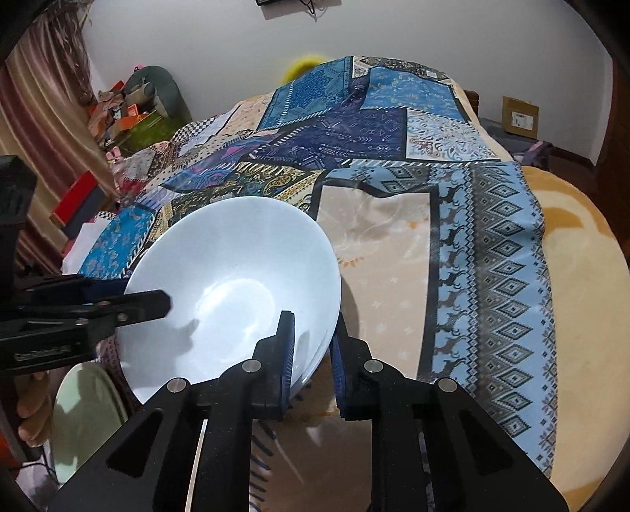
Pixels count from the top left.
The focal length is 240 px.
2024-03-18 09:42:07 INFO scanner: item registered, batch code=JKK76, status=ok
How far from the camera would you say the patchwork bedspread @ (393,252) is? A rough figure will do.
~16 centimetres
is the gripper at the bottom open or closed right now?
closed on the bowl's rim
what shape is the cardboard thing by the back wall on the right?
boxy, with a square-looking front
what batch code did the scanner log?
the batch code logged is JKK76.
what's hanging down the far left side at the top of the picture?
it's a striped curtain in brown and beige tones.
